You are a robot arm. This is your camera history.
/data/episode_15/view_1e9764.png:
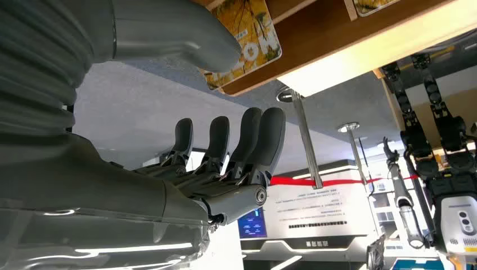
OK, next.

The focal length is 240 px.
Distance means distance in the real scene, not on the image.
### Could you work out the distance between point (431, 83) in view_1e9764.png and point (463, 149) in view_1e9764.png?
0.48m

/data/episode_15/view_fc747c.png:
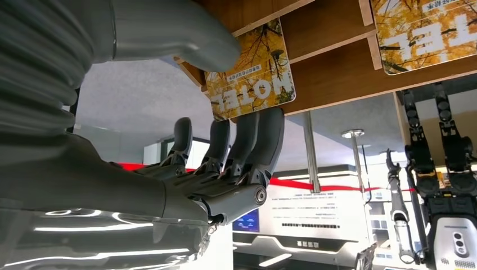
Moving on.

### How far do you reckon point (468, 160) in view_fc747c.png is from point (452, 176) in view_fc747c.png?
0.14m

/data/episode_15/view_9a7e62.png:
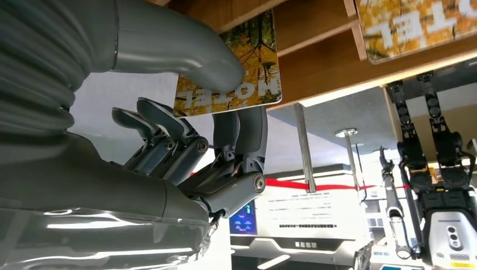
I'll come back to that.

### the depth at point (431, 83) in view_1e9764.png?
1.64m

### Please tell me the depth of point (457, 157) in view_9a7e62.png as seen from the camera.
1.54m

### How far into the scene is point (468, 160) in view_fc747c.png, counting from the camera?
1.53m

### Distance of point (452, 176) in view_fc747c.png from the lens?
1.53m

